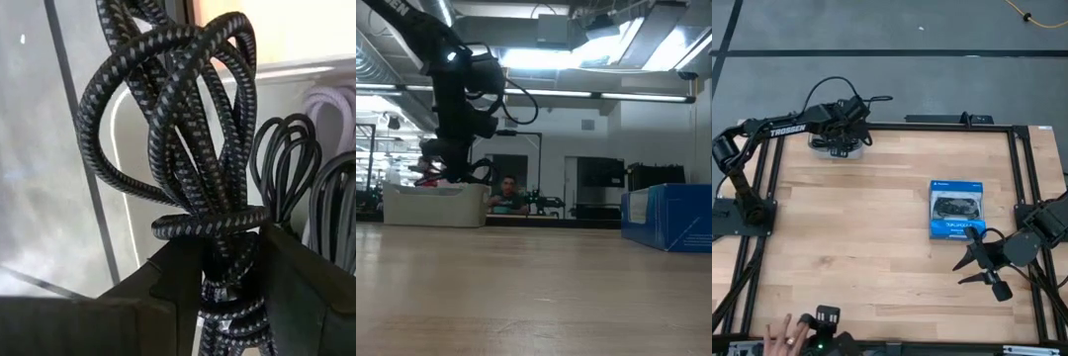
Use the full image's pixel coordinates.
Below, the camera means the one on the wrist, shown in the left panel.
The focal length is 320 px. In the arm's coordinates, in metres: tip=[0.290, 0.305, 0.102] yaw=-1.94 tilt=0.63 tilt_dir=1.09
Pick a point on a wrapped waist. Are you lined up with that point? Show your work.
Wrapped waist: pixel (214, 230)
Going straight down, the gripper lands at: (293, 193)
Gap right in the picture ≈ 0.006 m (measured parallel to the ground, though from here the point appears left of the landing spot)
Gap up in the picture ≈ 0.012 m (measured parallel to the ground, though from here the point appears below the landing spot)
Picture right, in the arm's axes = (cos(yaw), sin(yaw)) = (cos(-1.94), sin(-1.94)) = (-0.361, -0.933)
Picture up, in the arm's axes = (-sin(yaw), cos(yaw)) = (0.933, -0.361)
Move = gap right × picture right + gap up × picture up = 0.006 × (-0.361, -0.933) + 0.012 × (0.933, -0.361) = (0.009, -0.010) m
Target = tip + move = (0.290, 0.305) + (0.009, -0.010) = (0.299, 0.295) m
Distance to move = √(0.009² + (-0.010)²) = 0.013 m
Lined up (within 0.02 m)? 0.013 < 0.02, so yes
